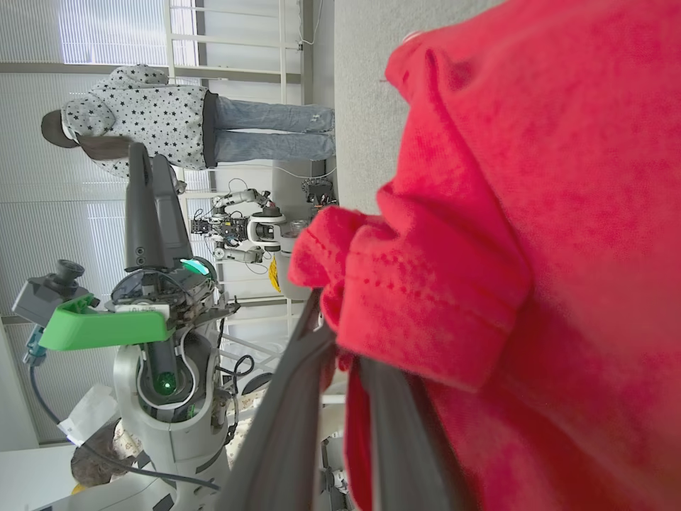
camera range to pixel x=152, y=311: 21.5 cm
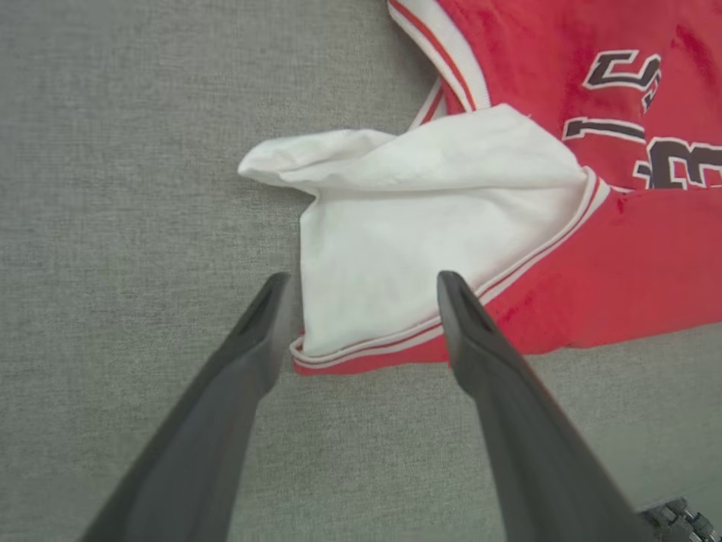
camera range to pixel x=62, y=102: 14.3 cm
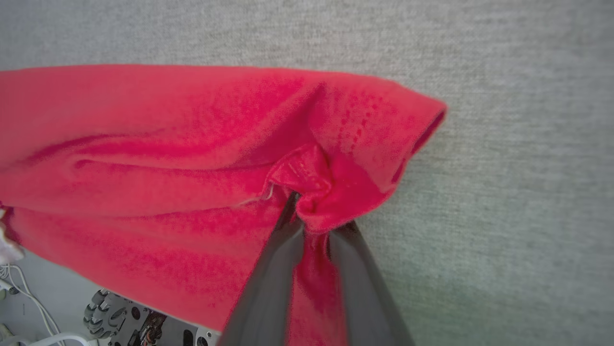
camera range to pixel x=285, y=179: 9.5 cm
